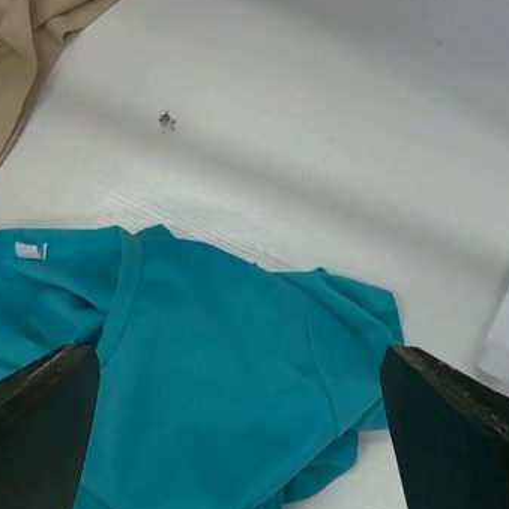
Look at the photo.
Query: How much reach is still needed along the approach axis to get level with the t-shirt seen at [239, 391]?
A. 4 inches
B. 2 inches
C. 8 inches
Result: A
